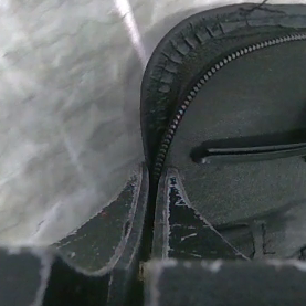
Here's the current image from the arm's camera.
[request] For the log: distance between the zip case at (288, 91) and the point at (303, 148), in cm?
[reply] It's about 2.6 centimeters.
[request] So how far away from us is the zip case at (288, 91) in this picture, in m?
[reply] 0.176 meters, roughly.
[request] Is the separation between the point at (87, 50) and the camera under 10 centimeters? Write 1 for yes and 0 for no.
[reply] 0
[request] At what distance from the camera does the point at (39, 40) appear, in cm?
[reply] It's roughly 13.4 centimeters from the lens.
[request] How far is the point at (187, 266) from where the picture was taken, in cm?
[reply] 3.4 centimeters, roughly.
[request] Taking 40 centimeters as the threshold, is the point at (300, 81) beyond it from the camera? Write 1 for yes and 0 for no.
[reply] 0
